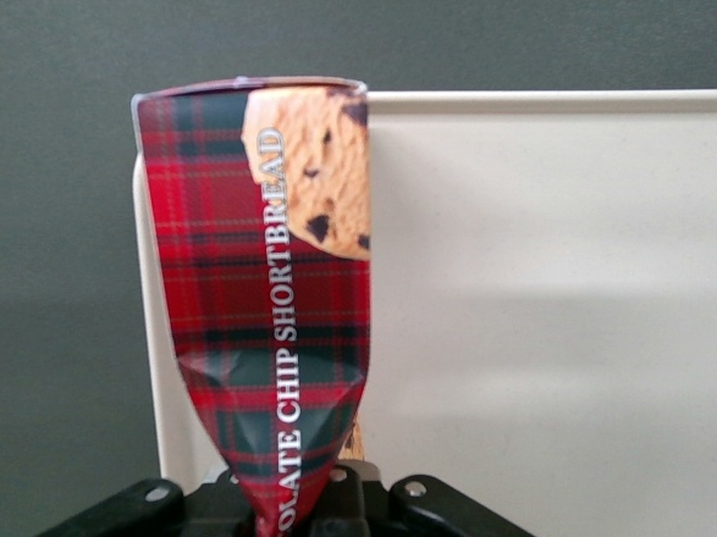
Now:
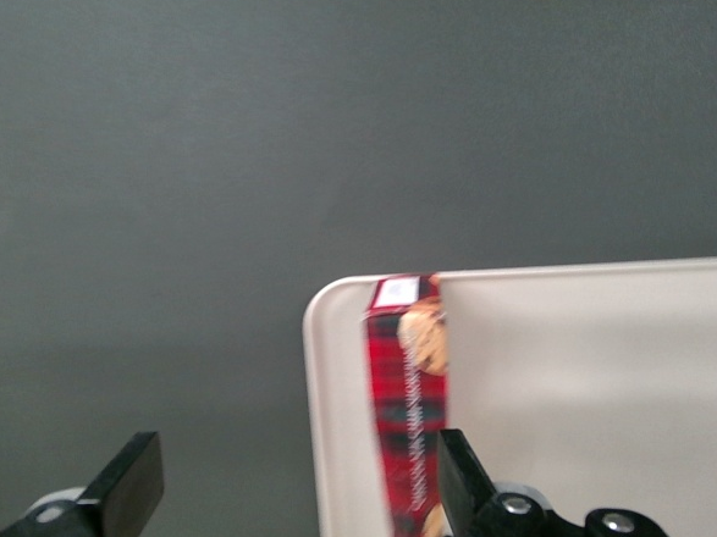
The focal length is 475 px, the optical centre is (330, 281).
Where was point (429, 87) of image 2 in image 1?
out of view
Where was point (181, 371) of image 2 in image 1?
out of view
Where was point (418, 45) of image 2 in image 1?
out of view
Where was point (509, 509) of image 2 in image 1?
on the gripper
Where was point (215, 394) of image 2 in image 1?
[7, 308]
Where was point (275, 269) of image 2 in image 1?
[109, 77]
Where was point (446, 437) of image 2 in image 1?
on the gripper
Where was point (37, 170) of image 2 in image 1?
out of view
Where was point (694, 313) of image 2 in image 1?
out of view
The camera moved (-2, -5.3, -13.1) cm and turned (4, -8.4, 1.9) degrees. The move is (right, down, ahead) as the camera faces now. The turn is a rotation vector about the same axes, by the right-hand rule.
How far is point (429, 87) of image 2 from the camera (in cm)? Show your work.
Same point in image 1: out of view, so can't triangulate
Estimated depth ≈ 28.8 cm
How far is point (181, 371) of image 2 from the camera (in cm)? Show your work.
Same point in image 1: out of view, so can't triangulate
Estimated depth ≈ 34.3 cm
